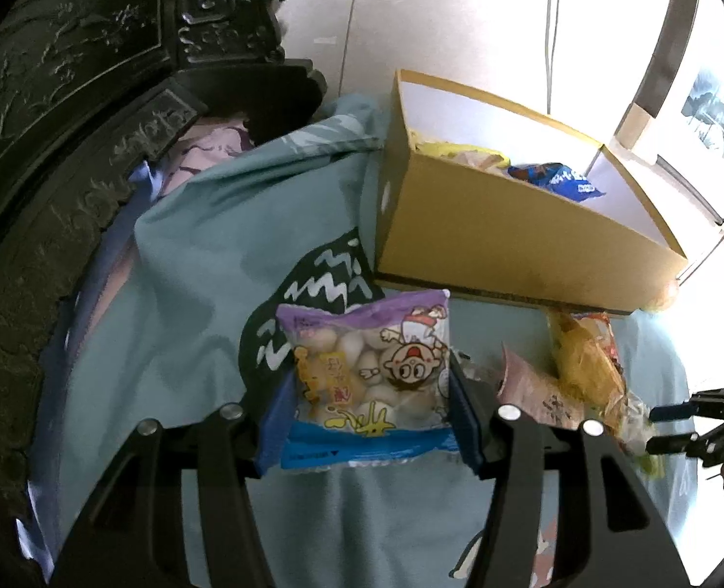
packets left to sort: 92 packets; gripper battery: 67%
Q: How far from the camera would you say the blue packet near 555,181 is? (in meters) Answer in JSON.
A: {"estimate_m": 0.281}
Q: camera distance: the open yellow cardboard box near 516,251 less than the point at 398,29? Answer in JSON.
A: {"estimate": true}
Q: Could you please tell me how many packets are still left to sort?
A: 92 packets
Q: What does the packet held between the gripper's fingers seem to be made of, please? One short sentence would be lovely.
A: It seems to be made of thin, partly clear plastic.
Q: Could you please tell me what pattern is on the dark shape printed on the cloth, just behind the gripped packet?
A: Zigzag lines
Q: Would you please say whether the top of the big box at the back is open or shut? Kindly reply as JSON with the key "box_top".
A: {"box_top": "open"}
